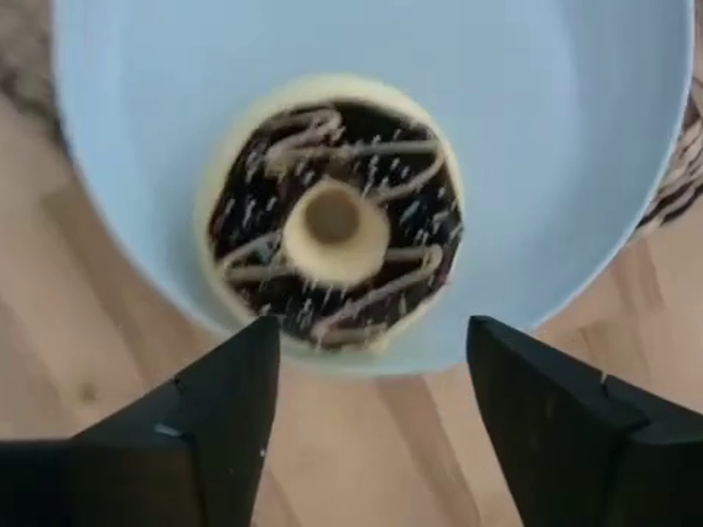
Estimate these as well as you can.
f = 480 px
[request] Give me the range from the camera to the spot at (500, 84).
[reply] 17.1 centimeters
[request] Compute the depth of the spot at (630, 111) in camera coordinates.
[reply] 16.9 centimeters
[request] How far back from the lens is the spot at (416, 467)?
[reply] 20.7 centimeters
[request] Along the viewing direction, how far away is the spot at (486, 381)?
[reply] 10.4 centimeters
